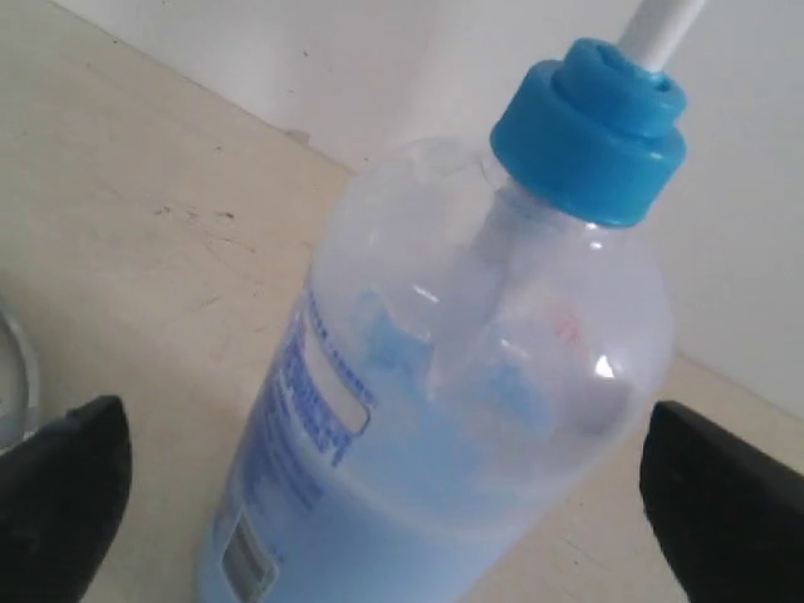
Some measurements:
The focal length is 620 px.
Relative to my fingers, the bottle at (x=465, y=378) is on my right.
